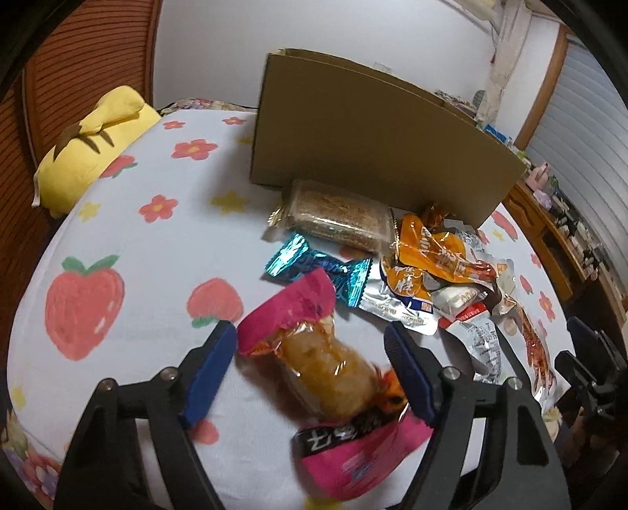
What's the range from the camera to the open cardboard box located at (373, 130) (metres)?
0.174
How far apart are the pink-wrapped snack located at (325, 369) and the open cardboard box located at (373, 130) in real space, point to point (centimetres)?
17.9
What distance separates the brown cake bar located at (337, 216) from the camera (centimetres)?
18.4
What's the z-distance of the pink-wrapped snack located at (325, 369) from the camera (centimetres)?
9.3
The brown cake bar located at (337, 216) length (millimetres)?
95
